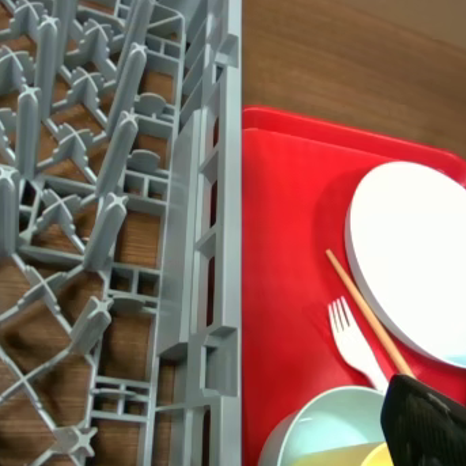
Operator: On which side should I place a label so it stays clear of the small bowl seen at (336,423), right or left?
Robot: Left.
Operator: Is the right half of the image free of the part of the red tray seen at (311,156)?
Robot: No.
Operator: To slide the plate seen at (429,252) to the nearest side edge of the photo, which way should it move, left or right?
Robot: Right.
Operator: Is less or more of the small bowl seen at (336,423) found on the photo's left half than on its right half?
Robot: Less.
